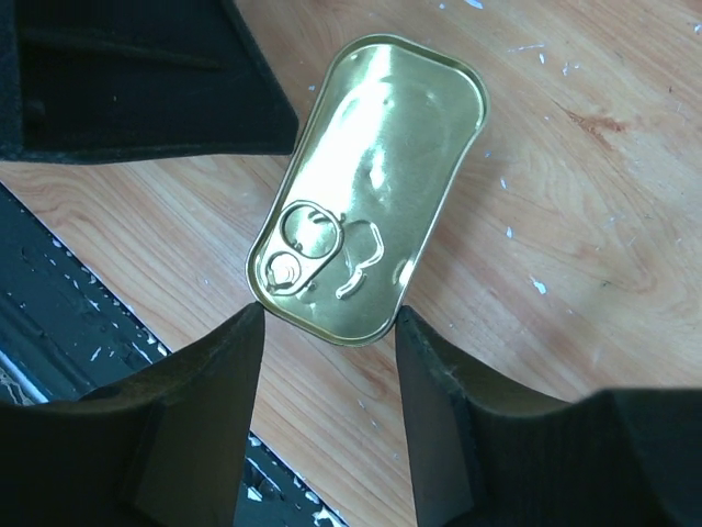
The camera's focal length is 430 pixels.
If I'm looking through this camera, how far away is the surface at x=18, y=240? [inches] Its depth is about 8.6 in.
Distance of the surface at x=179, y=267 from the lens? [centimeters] Its depth is about 20.5 cm.
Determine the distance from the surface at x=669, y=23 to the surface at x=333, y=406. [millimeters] About 213 mm, straight-line.
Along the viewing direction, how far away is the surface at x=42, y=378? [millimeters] Around 218 mm.
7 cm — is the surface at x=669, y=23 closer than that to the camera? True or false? False
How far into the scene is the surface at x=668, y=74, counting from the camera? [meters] 0.171 m or so.
